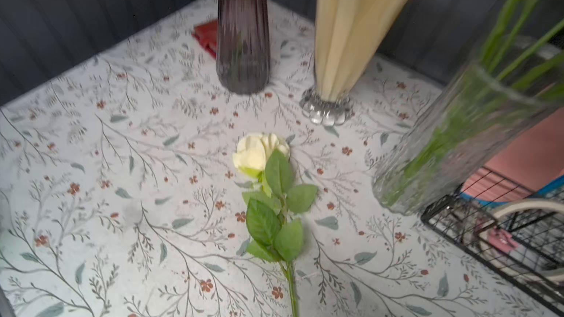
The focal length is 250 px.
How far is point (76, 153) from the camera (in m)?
0.399
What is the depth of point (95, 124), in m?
0.428
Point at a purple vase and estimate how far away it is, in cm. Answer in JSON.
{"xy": [243, 12], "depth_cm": 34.2}
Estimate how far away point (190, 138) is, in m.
0.413
